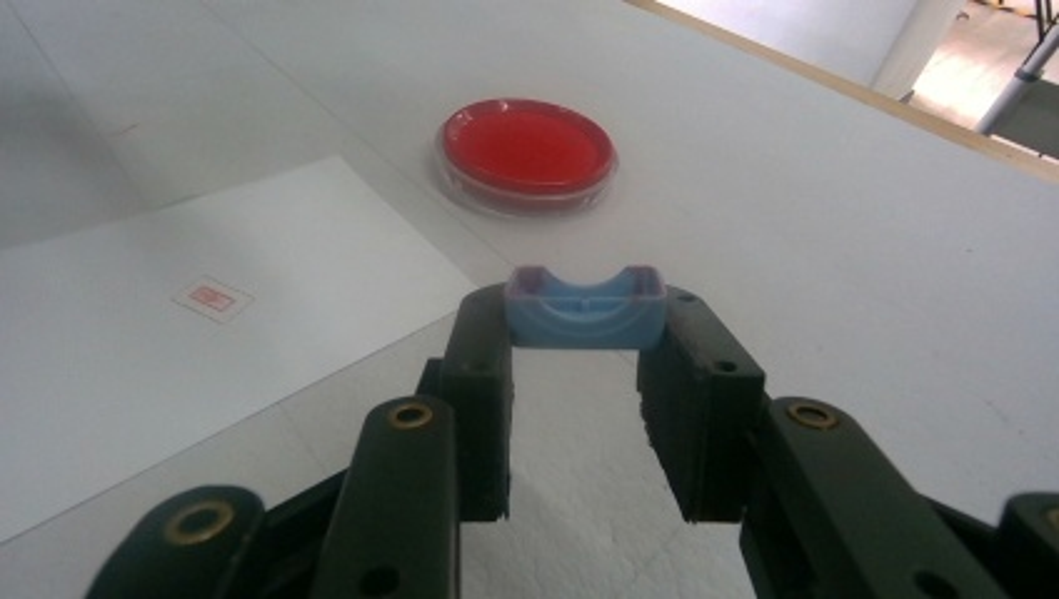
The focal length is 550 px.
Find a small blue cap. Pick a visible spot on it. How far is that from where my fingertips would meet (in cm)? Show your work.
Where the fingertips would meet: pixel (571, 330), depth: about 11.2 cm
Small blue cap: pixel (583, 310), depth: about 7.7 cm
Ahead = object depth - fingertip depth = 7.7 - 11.2 = -3.5 cm
Right of the fingertips: about -0.1 cm
Down from the fingertips: about -0.5 cm
Straight-line distance = sqrt(ahead^2 + right^2 + down^2) = sqrt((-3.5)^2 + (-0.1)^2 + (-0.5)^2) = 3.5 cm
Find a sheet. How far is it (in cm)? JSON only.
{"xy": [151, 375], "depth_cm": 15.0}
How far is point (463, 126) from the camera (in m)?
0.242
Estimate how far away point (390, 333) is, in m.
0.171
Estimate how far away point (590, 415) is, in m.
0.158
